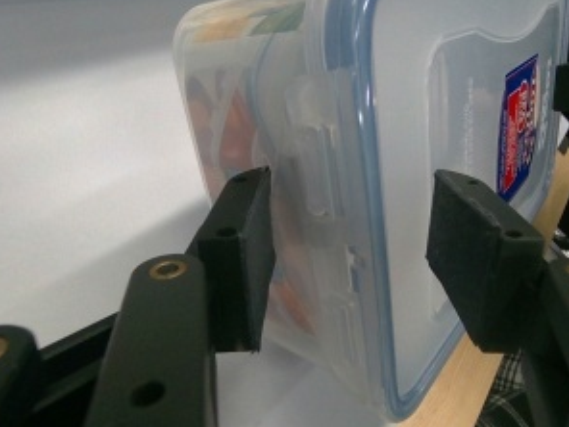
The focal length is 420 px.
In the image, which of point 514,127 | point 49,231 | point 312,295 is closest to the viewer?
point 312,295

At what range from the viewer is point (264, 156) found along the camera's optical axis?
13.0 cm

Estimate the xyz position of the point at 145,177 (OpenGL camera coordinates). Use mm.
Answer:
(-58, 15, -182)

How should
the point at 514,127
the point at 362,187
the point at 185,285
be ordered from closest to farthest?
the point at 185,285, the point at 362,187, the point at 514,127

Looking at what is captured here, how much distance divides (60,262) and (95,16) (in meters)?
0.133

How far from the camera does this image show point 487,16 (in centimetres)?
15.6

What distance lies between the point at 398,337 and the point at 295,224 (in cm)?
5.1

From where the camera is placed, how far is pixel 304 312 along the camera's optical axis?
0.142 m

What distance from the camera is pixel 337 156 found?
0.332 ft

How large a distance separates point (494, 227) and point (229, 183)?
0.065 metres

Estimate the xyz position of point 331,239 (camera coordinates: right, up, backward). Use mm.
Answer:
(13, -7, -115)

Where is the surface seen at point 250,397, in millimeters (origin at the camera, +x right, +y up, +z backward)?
(-12, -67, -154)

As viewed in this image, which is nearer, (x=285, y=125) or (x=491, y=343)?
(x=491, y=343)

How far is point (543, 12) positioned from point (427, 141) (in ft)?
0.390

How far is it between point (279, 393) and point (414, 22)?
0.442ft

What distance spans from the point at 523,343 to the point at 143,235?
138 mm

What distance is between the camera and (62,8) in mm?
209

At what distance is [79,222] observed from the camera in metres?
0.162

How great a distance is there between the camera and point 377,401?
0.127 metres

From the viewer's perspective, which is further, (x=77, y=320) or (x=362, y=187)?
(x=77, y=320)

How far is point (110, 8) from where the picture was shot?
22.3cm

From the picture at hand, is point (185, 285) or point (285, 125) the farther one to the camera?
point (285, 125)

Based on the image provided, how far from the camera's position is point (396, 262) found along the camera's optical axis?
0.413 ft
